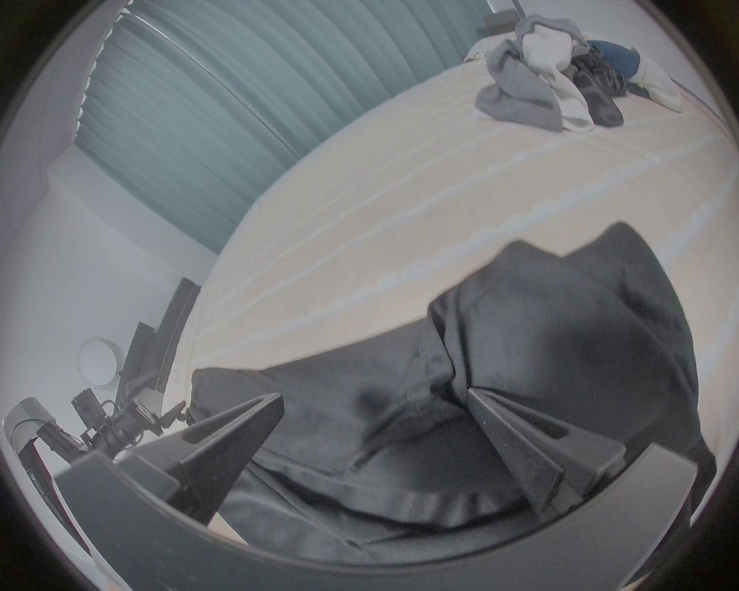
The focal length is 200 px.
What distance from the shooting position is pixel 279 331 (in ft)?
0.75

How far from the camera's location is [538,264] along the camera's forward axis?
0.304 ft

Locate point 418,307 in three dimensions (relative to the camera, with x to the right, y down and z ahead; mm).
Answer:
(35, 8, 140)

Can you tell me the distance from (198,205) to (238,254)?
1.79 metres

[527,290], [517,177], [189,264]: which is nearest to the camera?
[527,290]

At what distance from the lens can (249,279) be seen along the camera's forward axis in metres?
0.41

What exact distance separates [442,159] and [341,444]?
31.5 cm

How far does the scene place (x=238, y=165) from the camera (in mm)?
1299

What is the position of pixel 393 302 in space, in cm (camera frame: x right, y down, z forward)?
(1.9, 0.5, 15.5)

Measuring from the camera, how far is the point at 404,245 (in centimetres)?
17.9

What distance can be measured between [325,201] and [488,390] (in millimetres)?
389

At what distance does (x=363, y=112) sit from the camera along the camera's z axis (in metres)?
1.05

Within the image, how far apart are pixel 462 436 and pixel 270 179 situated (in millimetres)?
1929

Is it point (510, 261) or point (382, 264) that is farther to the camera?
point (382, 264)

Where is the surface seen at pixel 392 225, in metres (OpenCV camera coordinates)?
(0.025, -0.074, 0.203)

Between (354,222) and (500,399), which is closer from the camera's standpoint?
(500,399)

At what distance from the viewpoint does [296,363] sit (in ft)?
0.59

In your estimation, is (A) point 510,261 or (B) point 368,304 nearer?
(A) point 510,261

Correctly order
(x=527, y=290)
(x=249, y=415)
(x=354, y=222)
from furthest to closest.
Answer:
(x=354, y=222) → (x=527, y=290) → (x=249, y=415)

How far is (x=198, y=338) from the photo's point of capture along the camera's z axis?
48.6 centimetres

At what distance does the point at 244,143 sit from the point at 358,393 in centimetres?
188.2

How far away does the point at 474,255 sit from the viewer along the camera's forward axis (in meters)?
0.13

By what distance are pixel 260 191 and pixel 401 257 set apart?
6.257 feet
